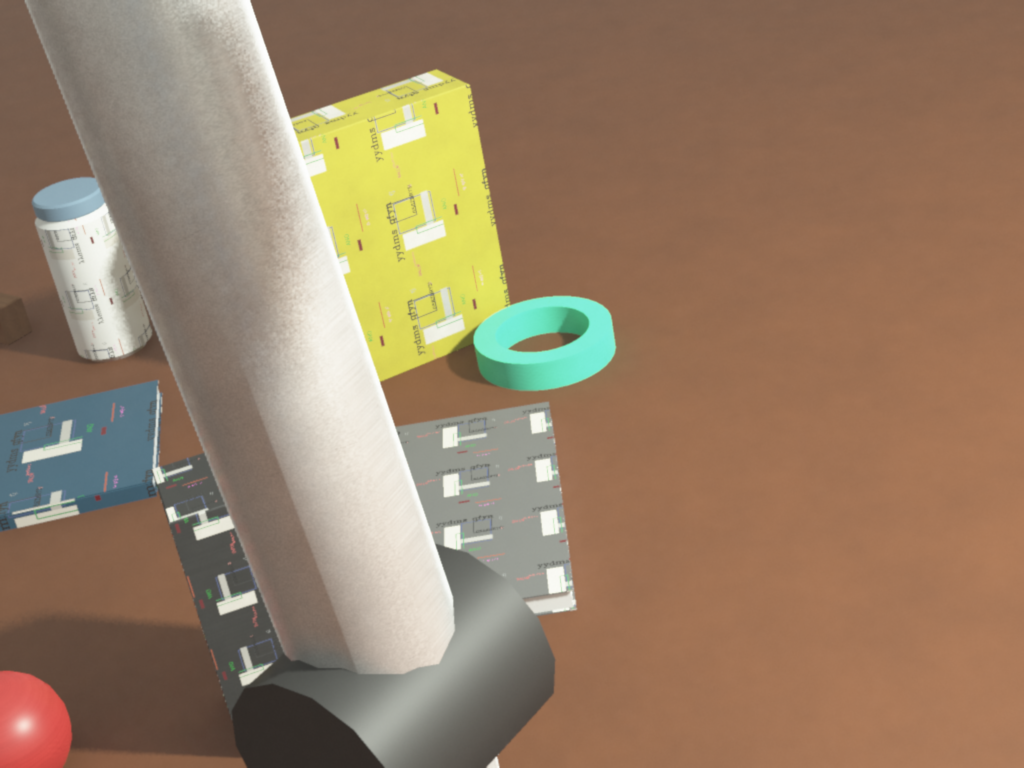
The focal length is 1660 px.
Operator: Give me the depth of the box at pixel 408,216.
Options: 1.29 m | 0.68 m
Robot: 1.29 m
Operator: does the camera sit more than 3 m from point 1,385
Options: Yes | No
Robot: No
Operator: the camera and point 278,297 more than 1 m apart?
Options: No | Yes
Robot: No
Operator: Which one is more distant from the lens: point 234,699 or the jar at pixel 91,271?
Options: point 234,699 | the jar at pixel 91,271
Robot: the jar at pixel 91,271
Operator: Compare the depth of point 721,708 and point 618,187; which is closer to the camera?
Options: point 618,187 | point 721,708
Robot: point 721,708
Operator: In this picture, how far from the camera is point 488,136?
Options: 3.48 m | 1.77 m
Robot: 1.77 m
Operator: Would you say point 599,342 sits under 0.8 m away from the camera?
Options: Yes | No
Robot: No
